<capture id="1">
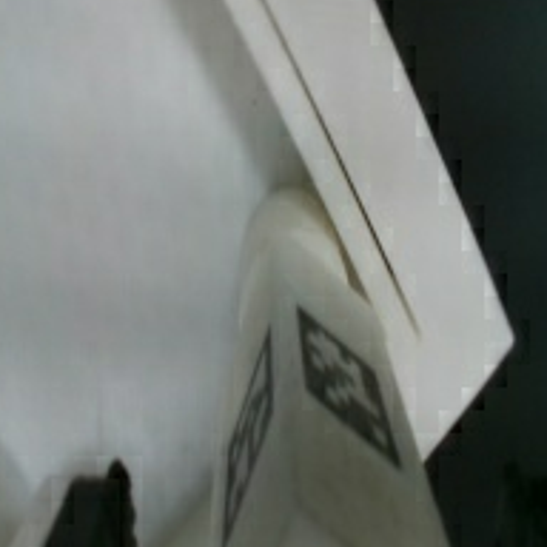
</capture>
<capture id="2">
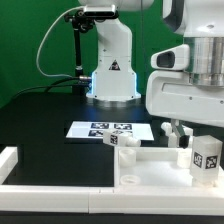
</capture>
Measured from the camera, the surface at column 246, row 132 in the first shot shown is 0.14 m away.
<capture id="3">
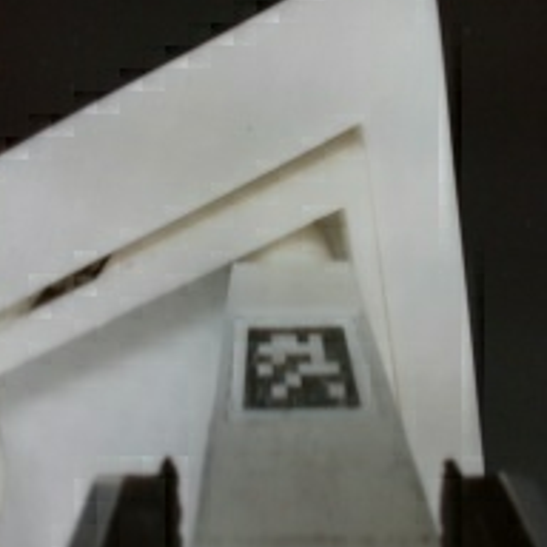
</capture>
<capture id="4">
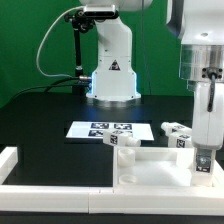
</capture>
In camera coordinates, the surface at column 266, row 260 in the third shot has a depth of 0.12 m.
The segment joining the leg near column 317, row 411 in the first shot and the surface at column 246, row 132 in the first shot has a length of 0.08 m.
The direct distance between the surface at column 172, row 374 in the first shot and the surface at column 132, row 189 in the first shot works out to 0.04 m.
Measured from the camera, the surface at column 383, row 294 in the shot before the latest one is 0.12 m away.
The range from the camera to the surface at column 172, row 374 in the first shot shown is 0.16 m.
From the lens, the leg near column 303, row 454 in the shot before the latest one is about 0.07 m away.
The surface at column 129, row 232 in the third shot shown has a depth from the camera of 0.11 m.
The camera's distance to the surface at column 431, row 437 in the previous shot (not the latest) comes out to 0.12 m.
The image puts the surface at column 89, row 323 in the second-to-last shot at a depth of 0.12 m.
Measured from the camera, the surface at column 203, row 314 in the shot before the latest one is 0.14 m away.
